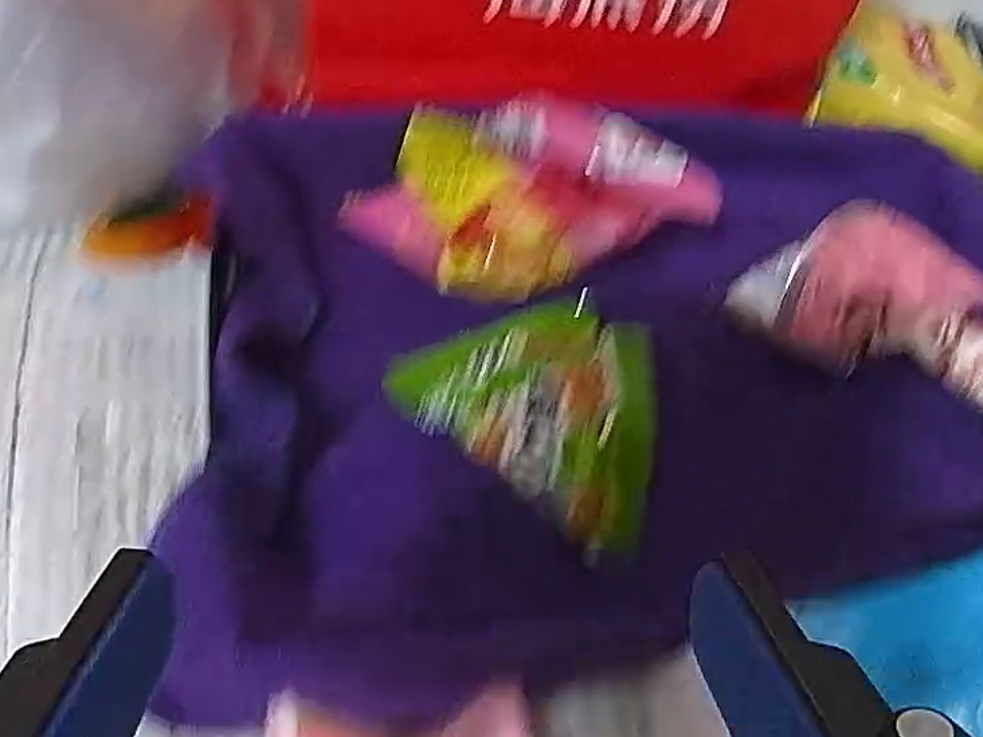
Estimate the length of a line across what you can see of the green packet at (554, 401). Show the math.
Physical size ≈ 5.4 cm
Edges: (497, 476), (615, 324)
Size in the image = sqrt((615 - 497)^2 + (476 - 324)^2) = 192 px
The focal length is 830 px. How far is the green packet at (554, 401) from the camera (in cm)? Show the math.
Distance from the camera = focal length * physical size / size in the image = 830 * 5.4 / 192 = 23.3 cm
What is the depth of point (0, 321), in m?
0.277
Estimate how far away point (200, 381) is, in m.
0.269
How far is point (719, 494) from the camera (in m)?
0.257
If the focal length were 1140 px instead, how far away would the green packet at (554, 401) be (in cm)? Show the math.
Distance from the camera = focal length * physical size / size in the image = 1140 * 5.4 / 192 = 32.1 cm
